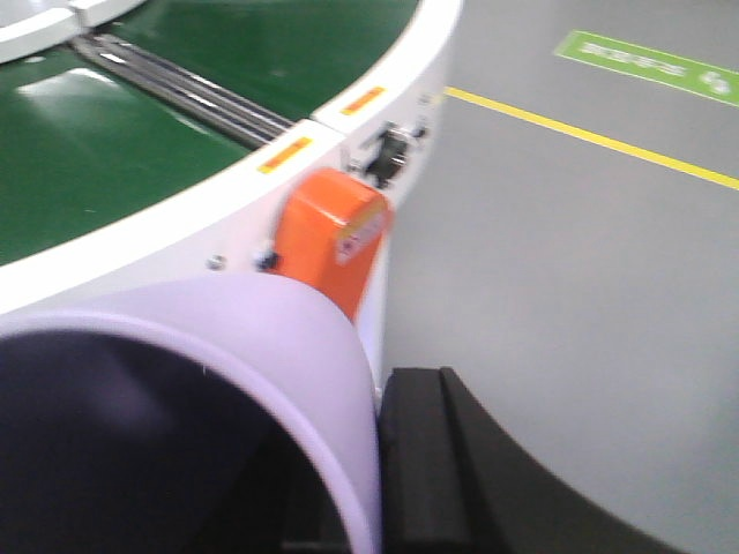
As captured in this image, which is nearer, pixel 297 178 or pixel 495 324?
pixel 297 178

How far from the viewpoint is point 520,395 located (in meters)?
1.406

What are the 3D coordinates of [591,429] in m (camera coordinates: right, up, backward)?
(0.519, -0.405, -1.341)

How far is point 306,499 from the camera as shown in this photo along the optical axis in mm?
87

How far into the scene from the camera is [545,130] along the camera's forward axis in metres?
2.163

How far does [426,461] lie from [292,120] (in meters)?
0.743

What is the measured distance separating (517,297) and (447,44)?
3.043 feet

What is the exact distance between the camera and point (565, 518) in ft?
0.220

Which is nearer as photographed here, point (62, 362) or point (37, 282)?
point (62, 362)

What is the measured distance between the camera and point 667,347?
1.488m

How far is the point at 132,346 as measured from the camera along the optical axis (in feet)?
0.455

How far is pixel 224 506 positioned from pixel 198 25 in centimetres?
100.3

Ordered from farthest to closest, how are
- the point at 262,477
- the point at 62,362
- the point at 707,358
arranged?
the point at 707,358 → the point at 62,362 → the point at 262,477

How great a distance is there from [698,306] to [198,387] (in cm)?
171.5

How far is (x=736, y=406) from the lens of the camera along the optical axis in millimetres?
1373

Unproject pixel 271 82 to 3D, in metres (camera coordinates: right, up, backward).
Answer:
(-0.144, 0.258, -0.847)

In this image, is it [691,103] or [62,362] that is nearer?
[62,362]

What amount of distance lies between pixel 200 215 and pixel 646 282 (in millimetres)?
1426

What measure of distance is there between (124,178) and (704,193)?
1.854m

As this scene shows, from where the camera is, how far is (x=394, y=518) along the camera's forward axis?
77mm

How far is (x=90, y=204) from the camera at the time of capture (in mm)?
663

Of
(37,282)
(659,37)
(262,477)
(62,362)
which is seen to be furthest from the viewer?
(659,37)

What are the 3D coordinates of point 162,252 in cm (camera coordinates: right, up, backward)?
(-20.6, 0.4, -57.2)
